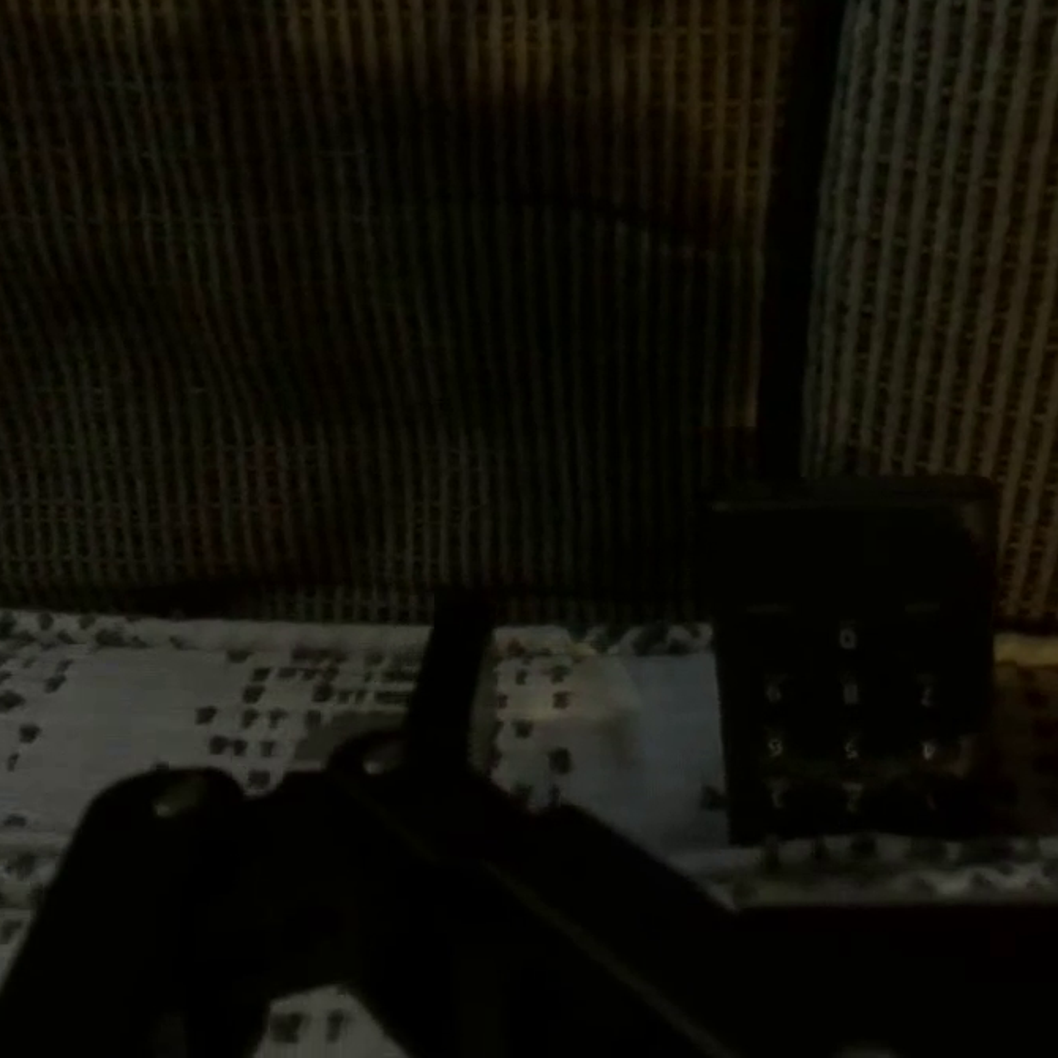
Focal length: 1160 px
Tell me the distance from the viewpoint to the black remote control located at (x=848, y=558). No need to be exact. Tell me briefly.
The black remote control located at (x=848, y=558) sits about 19 cm away.
What's the actual width across the black remote control located at (x=848, y=558)? No need to be exact. Tell me briefly.
5 cm
